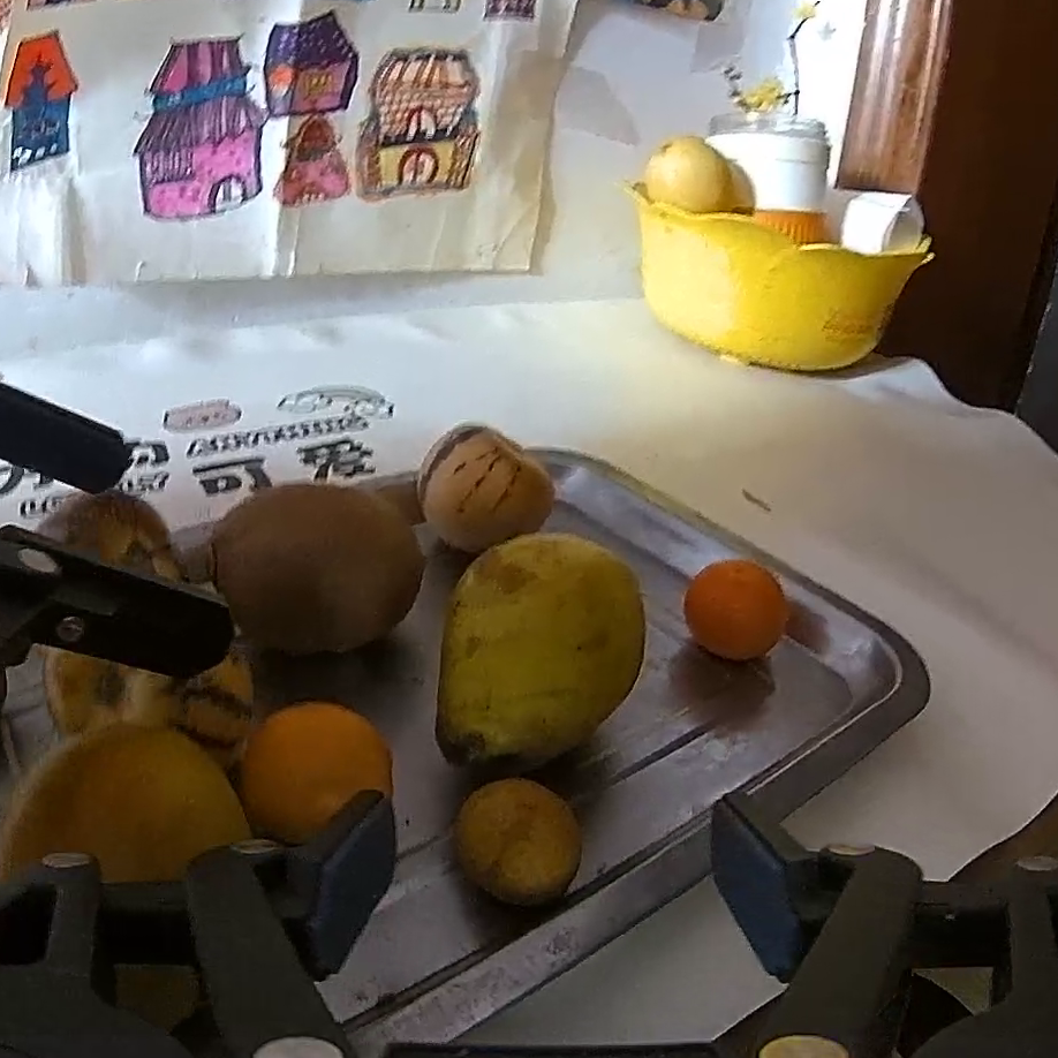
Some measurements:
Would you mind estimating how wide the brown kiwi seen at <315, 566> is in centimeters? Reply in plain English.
To fit around the brown kiwi seen at <315, 566>, the fingers should spread 6.1 cm.

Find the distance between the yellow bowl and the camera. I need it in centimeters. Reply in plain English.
The image puts the yellow bowl at a depth of 47.4 cm.

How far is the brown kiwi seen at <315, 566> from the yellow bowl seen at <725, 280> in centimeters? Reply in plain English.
The yellow bowl seen at <725, 280> lies at a distance from the brown kiwi seen at <315, 566> of about 34.7 cm.

